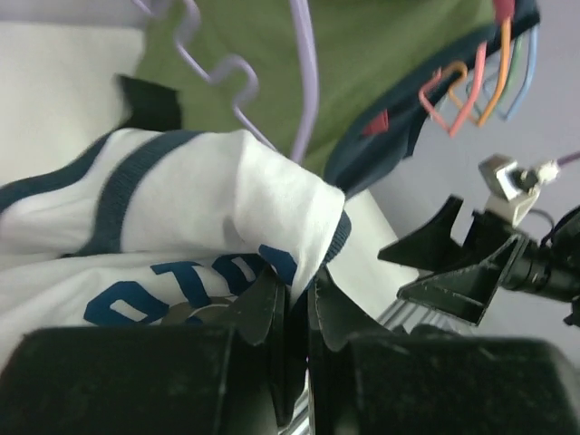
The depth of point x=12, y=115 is 469 mm.
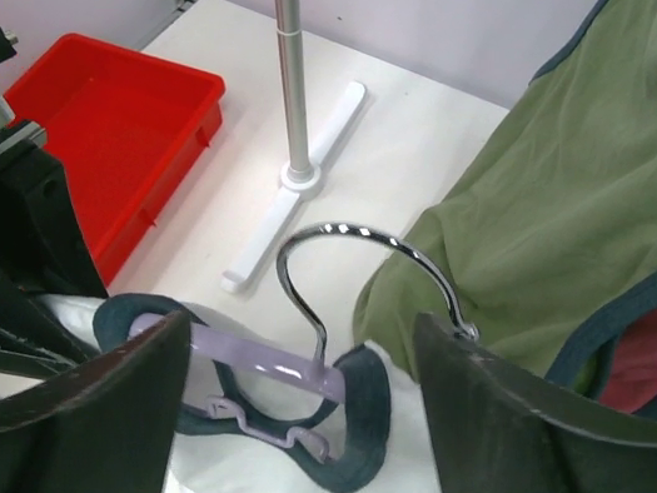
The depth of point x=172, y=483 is 501 mm.
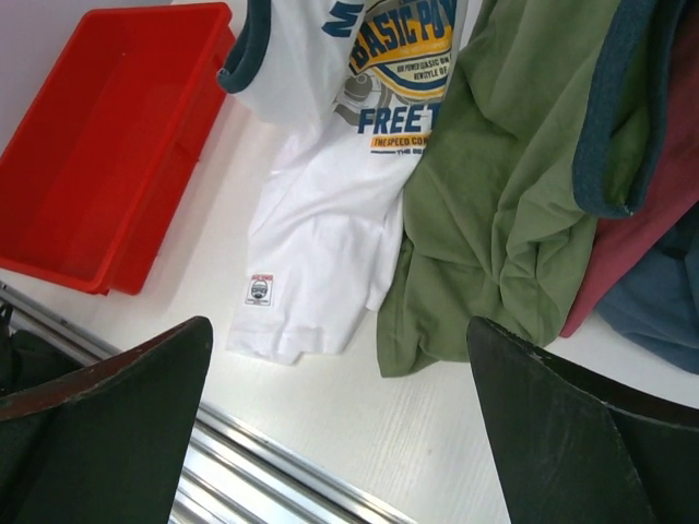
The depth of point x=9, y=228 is 633 mm.
